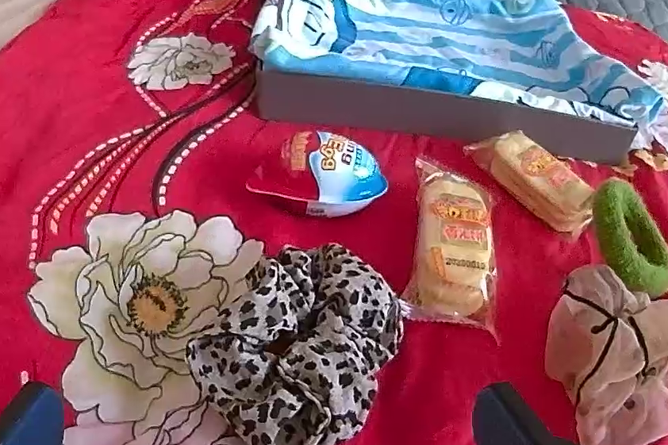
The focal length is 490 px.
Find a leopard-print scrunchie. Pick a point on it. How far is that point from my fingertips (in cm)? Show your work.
Where the fingertips would meet: at (273, 372), depth ~ 13.1 cm
Leopard-print scrunchie: at (290, 357), depth ~ 19.3 cm
Ahead = object depth - fingertip depth = 19.3 - 13.1 = 6.2 cm
Right of the fingertips ~ 0.7 cm
Down from the fingertips ~ 1.0 cm
Total distance = sqrt(ahead**2 + right**2 + down**2) = sqrt(6.2**2 + 0.7**2 + 1.0**2) = 6.3 cm
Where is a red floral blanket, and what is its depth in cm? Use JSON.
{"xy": [62, 220], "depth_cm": 25.8}
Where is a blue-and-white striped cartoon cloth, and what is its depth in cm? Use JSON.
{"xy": [485, 35], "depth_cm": 44.9}
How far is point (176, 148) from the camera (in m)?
0.30
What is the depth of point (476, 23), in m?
0.46
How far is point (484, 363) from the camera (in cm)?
21.4
